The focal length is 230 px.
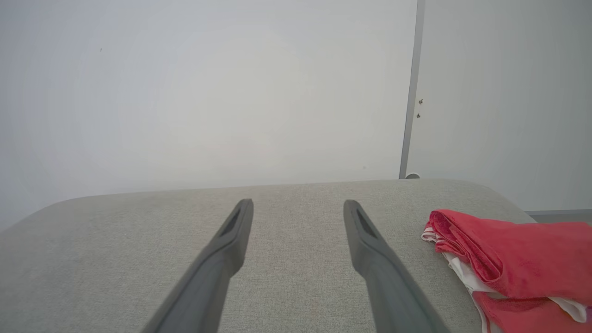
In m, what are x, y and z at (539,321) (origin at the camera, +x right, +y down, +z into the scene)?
(0.226, 0.127, 0.193)

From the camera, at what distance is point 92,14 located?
0.529 m

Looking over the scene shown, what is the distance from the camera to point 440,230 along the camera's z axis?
28.2cm

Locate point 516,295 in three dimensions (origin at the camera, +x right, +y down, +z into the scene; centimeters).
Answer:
(20.9, 10.5, 20.3)

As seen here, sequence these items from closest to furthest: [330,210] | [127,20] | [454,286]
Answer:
[454,286], [330,210], [127,20]

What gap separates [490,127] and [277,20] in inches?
24.00

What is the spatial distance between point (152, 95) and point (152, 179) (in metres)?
0.271

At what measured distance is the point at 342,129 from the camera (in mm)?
620

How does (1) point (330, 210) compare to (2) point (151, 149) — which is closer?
(1) point (330, 210)

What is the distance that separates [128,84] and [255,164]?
404mm

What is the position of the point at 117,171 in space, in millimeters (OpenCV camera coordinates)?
(-579, -41, 733)

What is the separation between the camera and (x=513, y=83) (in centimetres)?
53.4

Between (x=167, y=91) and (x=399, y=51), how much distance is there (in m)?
0.599

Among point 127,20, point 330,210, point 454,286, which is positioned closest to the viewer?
point 454,286

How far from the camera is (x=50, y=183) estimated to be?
0.774m

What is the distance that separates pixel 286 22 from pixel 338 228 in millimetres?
485

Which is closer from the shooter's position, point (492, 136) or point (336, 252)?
point (336, 252)

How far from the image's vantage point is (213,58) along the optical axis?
0.567 metres

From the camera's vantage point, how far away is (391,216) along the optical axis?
359mm

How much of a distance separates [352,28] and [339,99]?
0.513 ft

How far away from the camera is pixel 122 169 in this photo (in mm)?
728

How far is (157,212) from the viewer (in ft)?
1.451

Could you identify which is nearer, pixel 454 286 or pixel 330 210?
pixel 454 286
